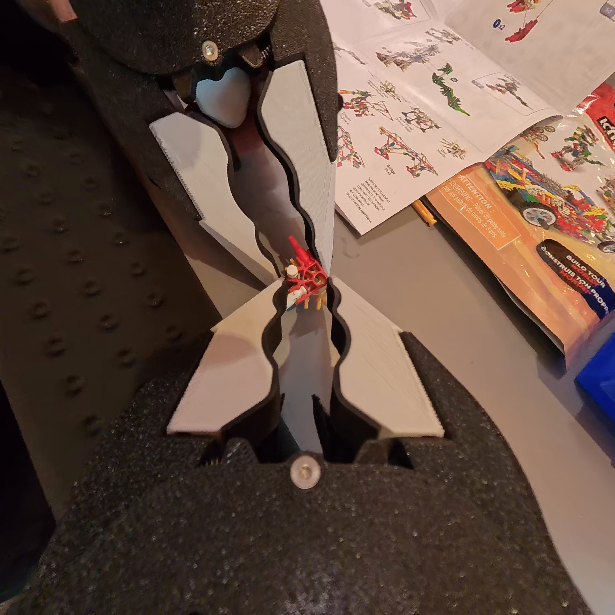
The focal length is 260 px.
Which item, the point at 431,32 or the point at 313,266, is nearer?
the point at 313,266

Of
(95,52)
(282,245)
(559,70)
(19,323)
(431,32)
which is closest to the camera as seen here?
(95,52)

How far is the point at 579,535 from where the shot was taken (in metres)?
0.152

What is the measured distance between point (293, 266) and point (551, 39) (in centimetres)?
37.1

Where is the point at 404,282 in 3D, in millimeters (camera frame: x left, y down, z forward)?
(-72, -19, 191)

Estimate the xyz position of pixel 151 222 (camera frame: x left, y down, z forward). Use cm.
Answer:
(9.7, -5.3, 16.0)

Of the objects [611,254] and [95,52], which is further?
[611,254]

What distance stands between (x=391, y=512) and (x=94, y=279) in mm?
168

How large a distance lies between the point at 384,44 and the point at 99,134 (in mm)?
294

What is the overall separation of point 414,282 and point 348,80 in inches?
7.52

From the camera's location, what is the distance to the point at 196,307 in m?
0.146

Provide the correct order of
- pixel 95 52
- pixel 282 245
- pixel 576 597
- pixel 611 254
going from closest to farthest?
pixel 576 597 → pixel 95 52 → pixel 282 245 → pixel 611 254

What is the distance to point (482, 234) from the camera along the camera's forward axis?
7.65 inches

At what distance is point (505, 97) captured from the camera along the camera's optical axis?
0.244 meters

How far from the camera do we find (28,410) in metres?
0.117

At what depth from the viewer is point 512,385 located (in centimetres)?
17.6

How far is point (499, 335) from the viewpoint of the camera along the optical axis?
18.8 centimetres

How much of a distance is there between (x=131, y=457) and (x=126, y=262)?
123 mm

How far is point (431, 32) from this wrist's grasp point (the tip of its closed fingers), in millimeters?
361

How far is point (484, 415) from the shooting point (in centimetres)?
6.7

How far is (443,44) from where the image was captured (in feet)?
0.930

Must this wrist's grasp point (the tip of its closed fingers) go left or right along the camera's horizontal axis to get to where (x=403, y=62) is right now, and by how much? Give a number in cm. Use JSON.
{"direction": "right", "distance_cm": 9.7}

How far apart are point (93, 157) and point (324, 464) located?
0.219 meters

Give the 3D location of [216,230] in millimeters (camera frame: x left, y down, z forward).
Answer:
(46, -39, 130)

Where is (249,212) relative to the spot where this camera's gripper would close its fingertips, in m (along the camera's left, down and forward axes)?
(0.044, -0.055, 0.037)

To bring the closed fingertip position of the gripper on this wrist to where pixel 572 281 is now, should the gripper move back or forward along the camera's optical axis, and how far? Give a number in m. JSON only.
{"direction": "forward", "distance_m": 0.041}
